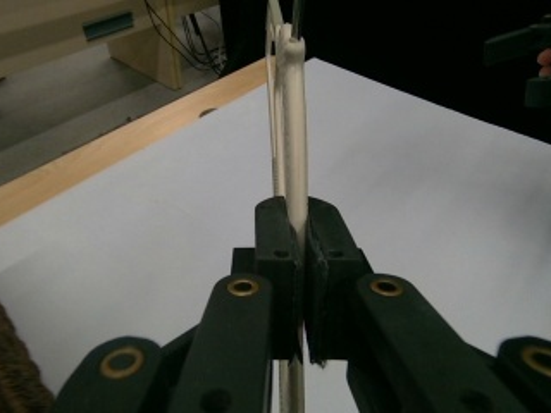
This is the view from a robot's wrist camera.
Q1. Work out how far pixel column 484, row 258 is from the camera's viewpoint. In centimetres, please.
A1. 40.0cm

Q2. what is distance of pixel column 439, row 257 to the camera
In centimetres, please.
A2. 40.0cm

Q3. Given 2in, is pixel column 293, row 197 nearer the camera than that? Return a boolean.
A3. false

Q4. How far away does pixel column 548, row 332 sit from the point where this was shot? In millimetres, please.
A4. 344mm

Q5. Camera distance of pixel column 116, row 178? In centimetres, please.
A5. 46.2cm

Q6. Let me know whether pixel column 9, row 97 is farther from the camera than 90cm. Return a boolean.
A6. true

